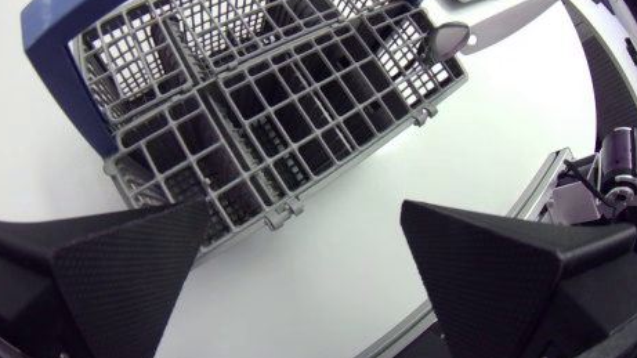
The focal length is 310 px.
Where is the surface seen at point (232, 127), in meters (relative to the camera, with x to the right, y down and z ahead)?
(-0.045, -0.026, 0.159)

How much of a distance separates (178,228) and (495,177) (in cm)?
35.8

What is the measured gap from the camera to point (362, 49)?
174 mm

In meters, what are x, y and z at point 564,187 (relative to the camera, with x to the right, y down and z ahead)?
(0.293, 0.024, 0.291)

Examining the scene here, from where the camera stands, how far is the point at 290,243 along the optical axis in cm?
26.1

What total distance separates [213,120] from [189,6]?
0.227 ft

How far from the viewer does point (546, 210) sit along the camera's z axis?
309mm

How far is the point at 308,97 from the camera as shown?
0.540 ft

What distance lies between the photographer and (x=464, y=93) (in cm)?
34.7

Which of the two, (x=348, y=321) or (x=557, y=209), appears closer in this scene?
(x=348, y=321)

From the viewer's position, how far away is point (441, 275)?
86mm

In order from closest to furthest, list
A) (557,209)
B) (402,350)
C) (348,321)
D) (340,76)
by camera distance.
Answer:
(340,76), (402,350), (348,321), (557,209)

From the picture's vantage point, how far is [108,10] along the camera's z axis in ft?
0.18

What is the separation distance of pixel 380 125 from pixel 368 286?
0.16 m

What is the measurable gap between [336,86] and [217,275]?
0.18 meters

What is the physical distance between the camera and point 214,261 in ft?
0.79

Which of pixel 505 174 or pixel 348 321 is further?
pixel 505 174

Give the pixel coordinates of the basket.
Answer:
[277,111]
